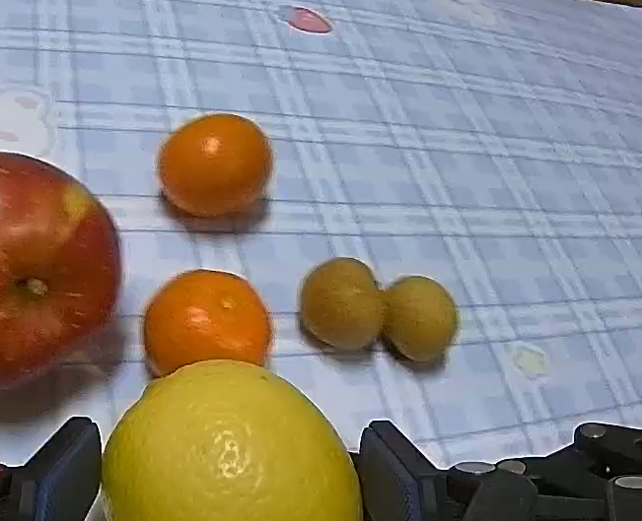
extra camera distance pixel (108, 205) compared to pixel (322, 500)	0.106 m.
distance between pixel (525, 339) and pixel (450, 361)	0.038 m.
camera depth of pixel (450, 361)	0.250 m.
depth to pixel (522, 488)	0.100 m.
